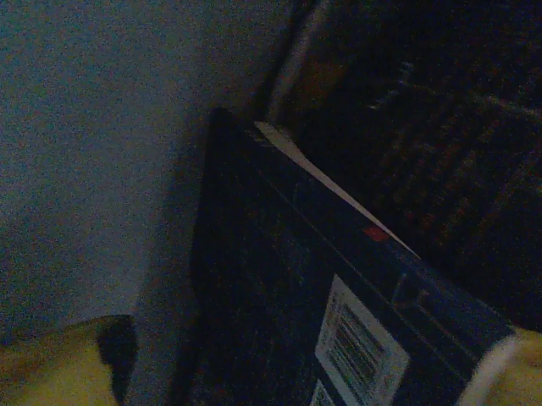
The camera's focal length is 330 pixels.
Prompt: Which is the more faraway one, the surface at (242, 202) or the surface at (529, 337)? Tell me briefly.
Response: The surface at (242, 202) is more distant.

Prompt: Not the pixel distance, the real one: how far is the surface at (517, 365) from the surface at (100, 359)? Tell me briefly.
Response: Looks like 9 centimetres.

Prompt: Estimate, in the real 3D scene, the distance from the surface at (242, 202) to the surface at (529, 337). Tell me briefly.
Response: 12 centimetres

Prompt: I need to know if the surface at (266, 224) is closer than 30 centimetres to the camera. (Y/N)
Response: Y

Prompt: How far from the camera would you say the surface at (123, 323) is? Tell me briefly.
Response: Around 9 centimetres.

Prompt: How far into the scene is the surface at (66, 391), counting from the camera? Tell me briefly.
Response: Looks like 7 centimetres.

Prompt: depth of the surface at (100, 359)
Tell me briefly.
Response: Close to 8 centimetres.

